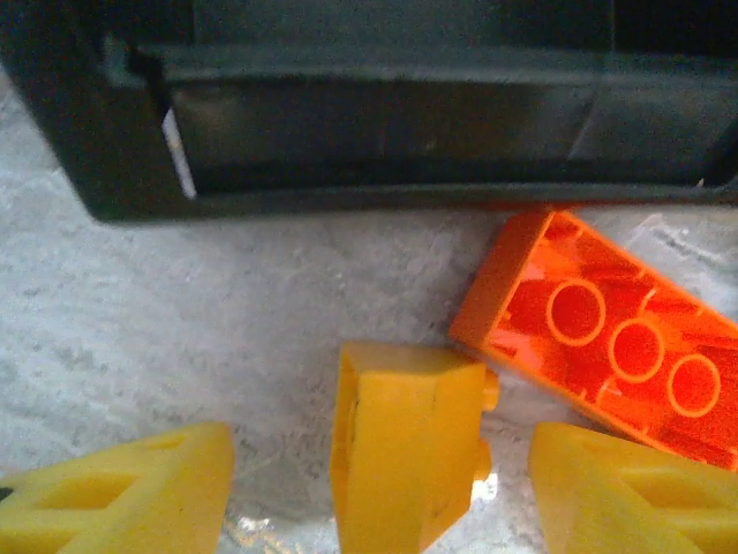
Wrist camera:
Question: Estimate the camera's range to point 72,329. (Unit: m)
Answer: 0.095 m

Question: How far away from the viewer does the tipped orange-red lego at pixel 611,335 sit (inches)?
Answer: 3.6 in

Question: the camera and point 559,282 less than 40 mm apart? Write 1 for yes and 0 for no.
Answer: 0

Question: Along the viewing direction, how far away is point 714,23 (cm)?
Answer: 8.3 cm

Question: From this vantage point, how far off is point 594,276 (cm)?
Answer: 10.1 cm

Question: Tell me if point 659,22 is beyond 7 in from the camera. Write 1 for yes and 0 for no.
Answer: 0

